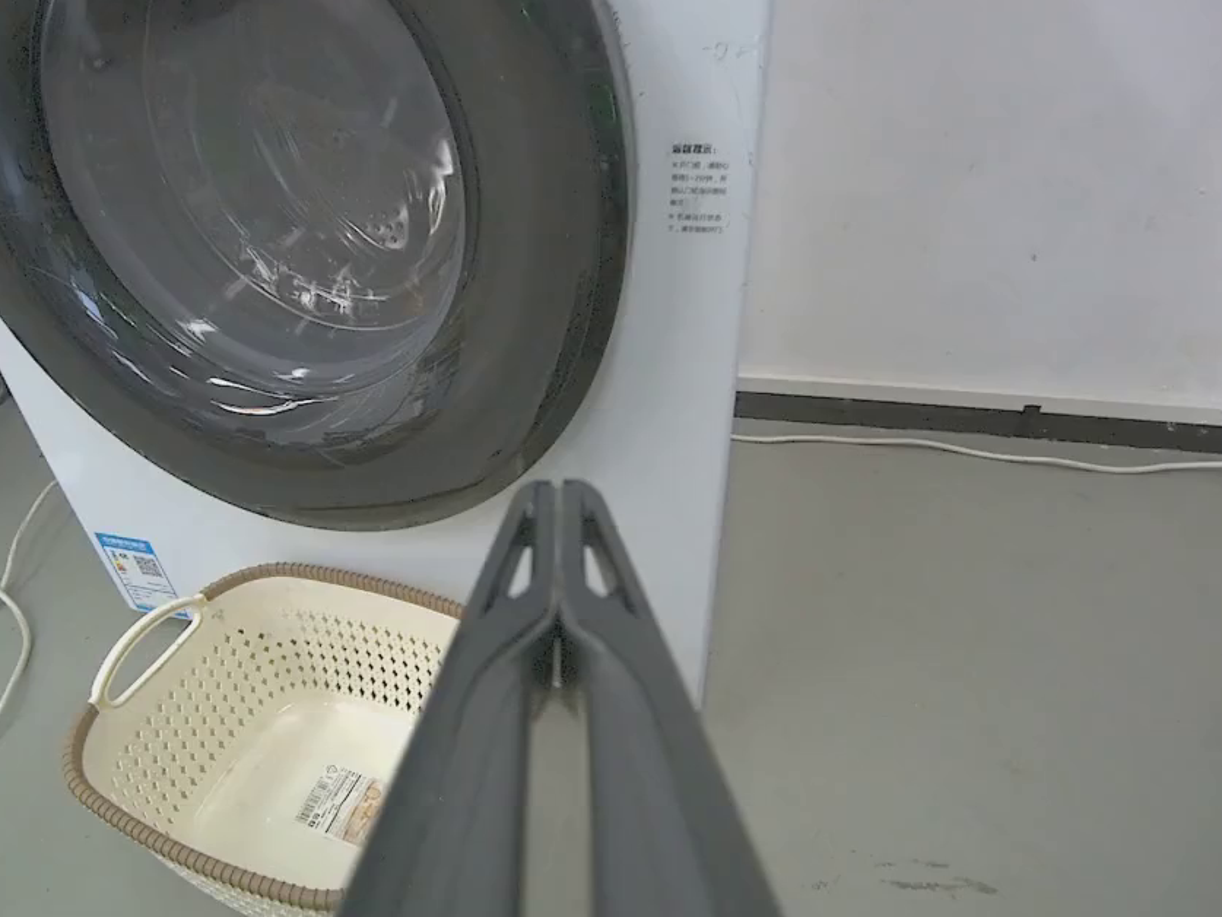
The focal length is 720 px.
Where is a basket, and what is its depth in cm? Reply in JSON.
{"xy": [298, 578], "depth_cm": 63.1}
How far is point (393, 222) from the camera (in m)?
0.47
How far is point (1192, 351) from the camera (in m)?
0.85
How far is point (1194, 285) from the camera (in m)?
0.81
